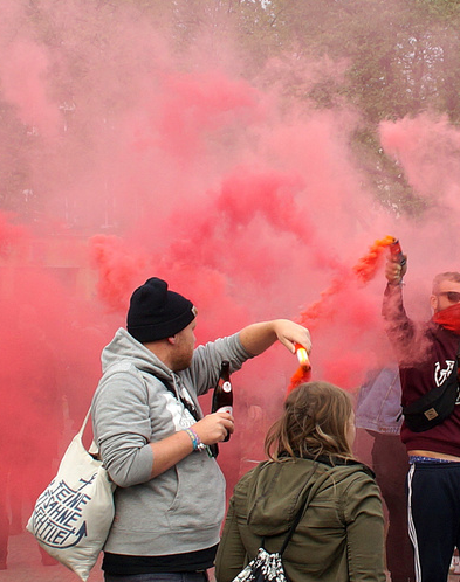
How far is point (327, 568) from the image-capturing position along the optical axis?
10.0 feet

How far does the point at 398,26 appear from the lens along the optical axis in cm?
2070

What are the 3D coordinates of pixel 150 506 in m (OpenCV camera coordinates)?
(-0.25, 0.69, 3.54)

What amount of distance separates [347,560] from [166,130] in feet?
17.2

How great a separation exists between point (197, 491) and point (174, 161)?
436 cm

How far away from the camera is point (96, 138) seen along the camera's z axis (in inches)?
338

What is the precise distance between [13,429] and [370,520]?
4.86 m

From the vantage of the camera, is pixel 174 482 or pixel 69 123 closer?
pixel 174 482

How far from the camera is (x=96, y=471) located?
11.5 feet

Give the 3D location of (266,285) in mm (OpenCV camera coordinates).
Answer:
(217, -29, 6813)

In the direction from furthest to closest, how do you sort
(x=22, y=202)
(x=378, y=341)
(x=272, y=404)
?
(x=22, y=202)
(x=272, y=404)
(x=378, y=341)

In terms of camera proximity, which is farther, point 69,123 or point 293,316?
point 69,123

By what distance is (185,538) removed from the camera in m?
3.55

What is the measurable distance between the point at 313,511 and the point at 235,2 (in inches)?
507

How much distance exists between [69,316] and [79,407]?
25.5 inches

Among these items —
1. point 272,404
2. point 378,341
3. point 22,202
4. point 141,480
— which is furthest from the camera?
point 22,202

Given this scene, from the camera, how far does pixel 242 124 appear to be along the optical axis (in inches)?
302

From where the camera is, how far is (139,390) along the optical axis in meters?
3.61

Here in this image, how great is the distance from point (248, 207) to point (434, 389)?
6.28ft

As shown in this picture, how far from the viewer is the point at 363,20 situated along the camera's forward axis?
752 inches

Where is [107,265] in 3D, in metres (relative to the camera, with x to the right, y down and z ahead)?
(-0.75, -0.15, 6.82)

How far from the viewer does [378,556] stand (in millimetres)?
3055

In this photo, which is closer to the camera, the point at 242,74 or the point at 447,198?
the point at 447,198
